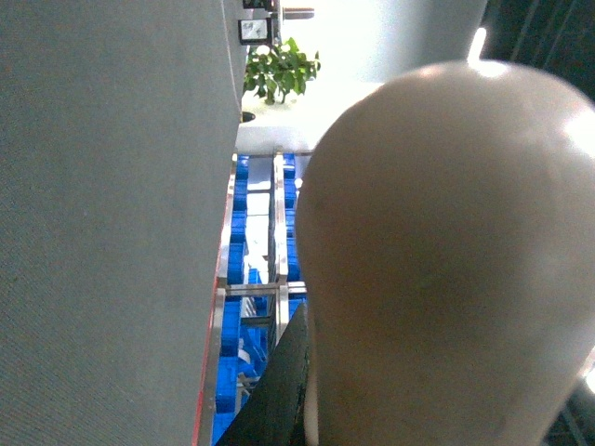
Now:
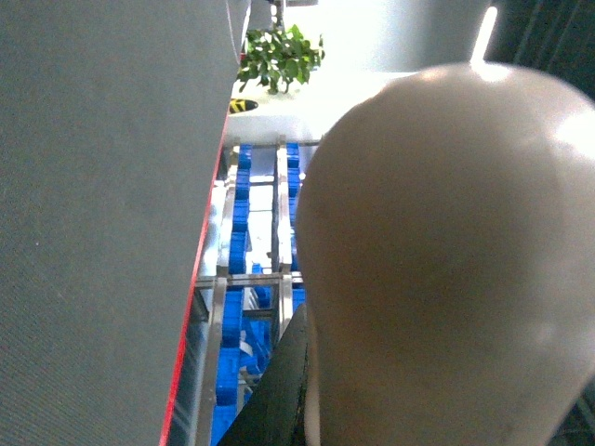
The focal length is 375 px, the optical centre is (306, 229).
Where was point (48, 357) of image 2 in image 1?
[123, 424]
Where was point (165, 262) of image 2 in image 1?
[188, 321]
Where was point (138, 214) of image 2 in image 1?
[170, 290]
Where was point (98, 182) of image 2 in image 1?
[146, 280]
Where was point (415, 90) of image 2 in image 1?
on the gripper
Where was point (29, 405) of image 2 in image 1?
out of view
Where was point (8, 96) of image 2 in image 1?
[99, 248]
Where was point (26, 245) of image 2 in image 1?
[110, 349]
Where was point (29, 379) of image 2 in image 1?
[114, 442]
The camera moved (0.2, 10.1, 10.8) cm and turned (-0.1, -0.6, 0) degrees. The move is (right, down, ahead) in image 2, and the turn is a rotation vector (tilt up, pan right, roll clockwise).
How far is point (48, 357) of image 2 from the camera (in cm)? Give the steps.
Match in image 1: (123, 424)
Lens distortion: small
Without the rotation = (123, 424) rotated by (0.1, 0.6, 0) degrees = (128, 422)
Parallax in x = 128 - 48 = 80 px
Pixels from centre = 128 - 306 = -178 px
Depth = (focal length * move right - pixels from centre * move ahead) / parallax = (375 * 0.2 - (-178) * 10.8) / 80 = (75 - (-1922.4)) / 80 = 1997.4 / 80 = 25.0 cm
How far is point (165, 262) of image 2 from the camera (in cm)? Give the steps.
Match in image 1: (188, 321)
Lens distortion: small
Without the rotation = (188, 321) rotated by (0.1, 0.6, 0) degrees = (192, 320)
Parallax in y = 320 - 262 = 58 px
Pixels from centre = 320 - 229 = 91 px
Depth = (focal length * move down - pixels from centre * move ahead) / parallax = (375 * 10.1 - 91 * 10.8) / 58 = (3787.5 - 982.8) / 58 = 2804.7 / 58 = 48.4 cm
